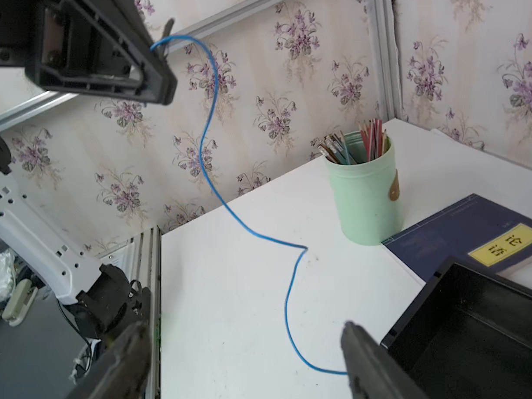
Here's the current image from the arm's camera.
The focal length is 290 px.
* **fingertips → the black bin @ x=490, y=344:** 396 millimeters
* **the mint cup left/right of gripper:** right
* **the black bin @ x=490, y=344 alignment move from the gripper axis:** right by 285 millimeters, down by 226 millimeters
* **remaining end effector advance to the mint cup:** 331 millimeters
